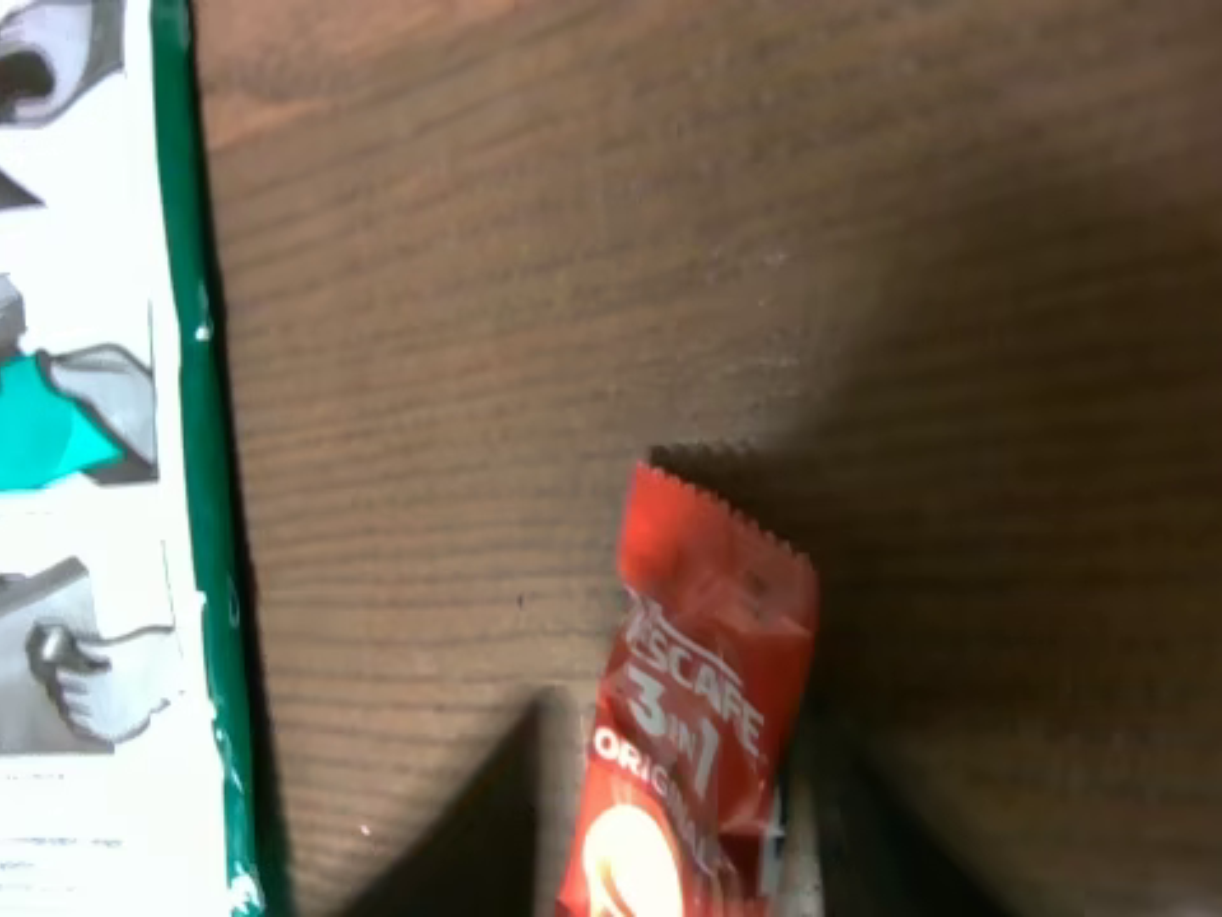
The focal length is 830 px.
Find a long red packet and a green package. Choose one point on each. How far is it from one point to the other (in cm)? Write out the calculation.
Long red packet: pixel (681, 826), depth ≈ 8.3 cm
Green package: pixel (57, 767), depth ≈ 14.4 cm
Difference in the image plane ≈ 11.1 cm
Depth difference = 14.4 - 8.3 = 6.1 cm
Distance = √(difference in the image plane² + depth difference²) = √(11.1² + 6.1²) = 12.7 cm
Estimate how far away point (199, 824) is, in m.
0.138
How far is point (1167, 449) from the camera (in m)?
0.080
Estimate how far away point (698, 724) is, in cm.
8.7
